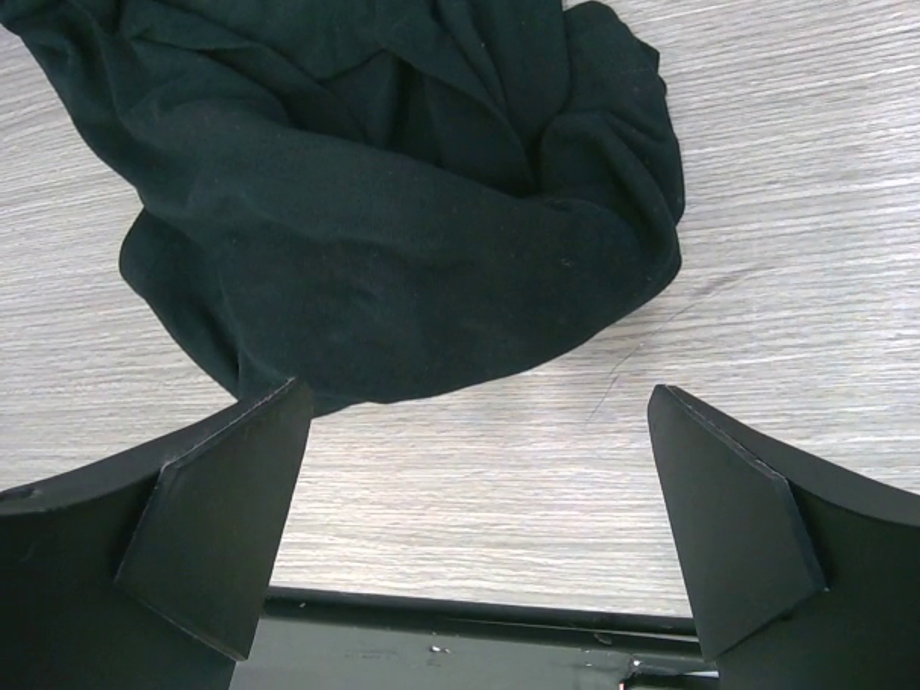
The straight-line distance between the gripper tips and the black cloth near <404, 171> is 99 mm.
